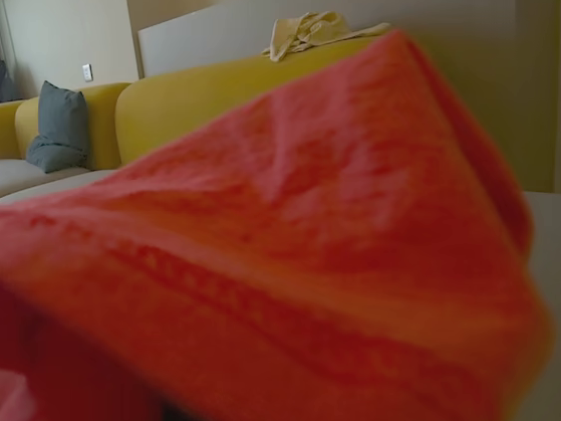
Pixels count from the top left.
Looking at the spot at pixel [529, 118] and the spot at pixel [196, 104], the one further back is the spot at pixel [196, 104].
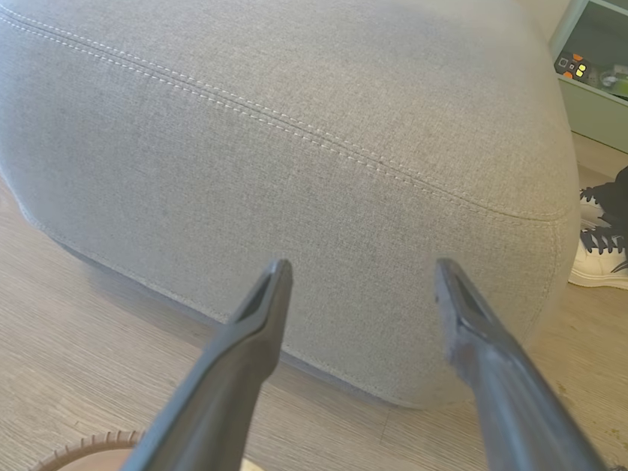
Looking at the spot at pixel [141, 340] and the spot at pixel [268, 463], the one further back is the spot at pixel [141, 340].
